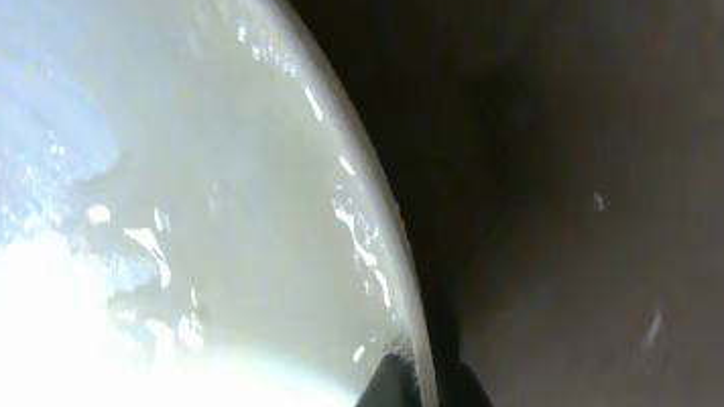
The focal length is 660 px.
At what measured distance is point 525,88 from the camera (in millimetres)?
83

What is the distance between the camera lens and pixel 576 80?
0.080 meters

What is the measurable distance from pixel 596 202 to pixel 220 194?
0.173ft

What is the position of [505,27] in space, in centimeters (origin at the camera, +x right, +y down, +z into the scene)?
(1.8, -2.2, 8.1)

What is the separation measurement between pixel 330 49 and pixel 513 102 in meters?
0.026

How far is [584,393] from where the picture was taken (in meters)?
0.098

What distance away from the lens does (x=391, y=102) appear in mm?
90

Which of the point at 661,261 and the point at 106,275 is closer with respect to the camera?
the point at 661,261

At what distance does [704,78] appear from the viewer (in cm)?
7.5

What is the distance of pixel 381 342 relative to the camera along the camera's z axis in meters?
0.098

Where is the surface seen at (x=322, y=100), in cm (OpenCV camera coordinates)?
(-0.5, -1.4, 8.9)

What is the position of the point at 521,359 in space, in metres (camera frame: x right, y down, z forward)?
(0.024, 0.023, 0.099)

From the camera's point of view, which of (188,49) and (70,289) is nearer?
(188,49)

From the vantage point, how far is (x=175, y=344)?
0.109 m

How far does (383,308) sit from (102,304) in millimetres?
46

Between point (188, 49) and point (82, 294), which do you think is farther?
point (82, 294)

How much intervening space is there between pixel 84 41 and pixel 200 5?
0.019 metres

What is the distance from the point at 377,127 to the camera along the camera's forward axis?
3.60 inches

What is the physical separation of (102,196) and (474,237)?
0.056 m

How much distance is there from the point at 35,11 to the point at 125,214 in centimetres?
3.1

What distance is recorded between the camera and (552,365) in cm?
9.8
